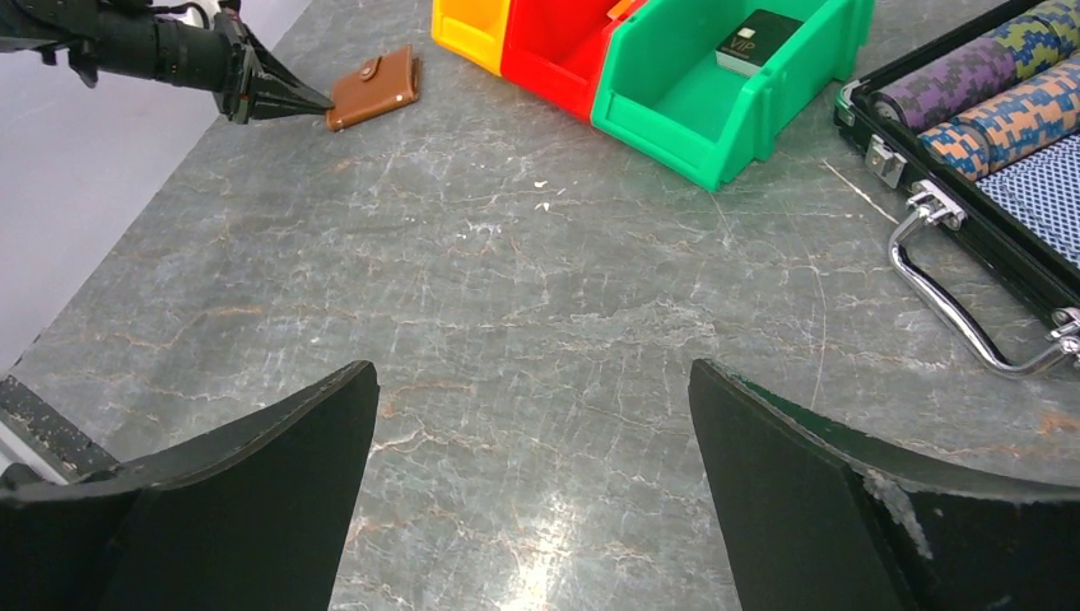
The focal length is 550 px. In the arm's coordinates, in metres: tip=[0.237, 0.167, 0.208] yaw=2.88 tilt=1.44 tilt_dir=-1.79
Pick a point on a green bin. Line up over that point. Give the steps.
Green bin: pixel (699, 115)
Spot straight below the gripper: (651, 508)
Error right in the picture ≈ 0.070 m
Error up in the picture ≈ 0.286 m
Picture right, in the arm's axes = (cos(yaw), sin(yaw)) = (cos(2.88), sin(2.88)) = (-0.966, 0.259)
Picture up, in the arm's axes = (-sin(yaw), cos(yaw)) = (-0.259, -0.966)
Move = error right · picture right + error up · picture up = 0.070 · (-0.966, 0.259) + 0.286 · (-0.259, -0.966) = (-0.142, -0.258) m
Target = tip + move = (0.237, 0.167) + (-0.142, -0.258) = (0.095, -0.091) m
Length of the move = √((-0.142)² + (-0.258)²) = 0.294 m
Lined up already (within 0.02 m)? 0.294 ≥ 0.02, so no
